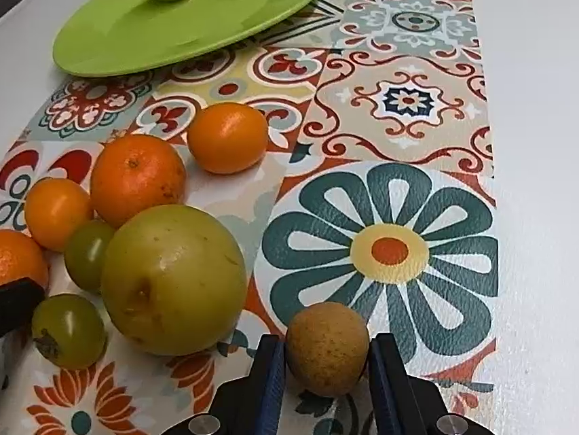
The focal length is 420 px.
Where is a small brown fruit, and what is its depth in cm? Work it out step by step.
Pixel: (328, 347)
Endpoints: (319, 395), (332, 301)
Size in the image = √((332 - 319)² + (395 - 301)²) = 95 px
True size ≈ 2.7 cm
Depth = focal length × true size / size in the image = 420 × 2.7 / 95 = 11.9 cm
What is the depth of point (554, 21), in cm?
25.8
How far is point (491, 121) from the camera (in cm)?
19.5
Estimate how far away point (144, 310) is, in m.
0.107
